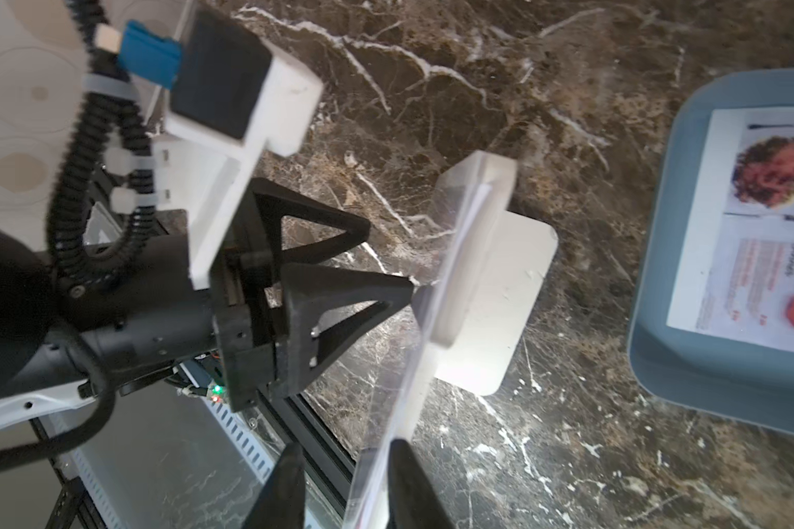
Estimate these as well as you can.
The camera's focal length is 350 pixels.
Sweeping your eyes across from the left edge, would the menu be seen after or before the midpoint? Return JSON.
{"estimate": "after"}
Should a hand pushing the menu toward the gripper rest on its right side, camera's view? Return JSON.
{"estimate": "yes"}
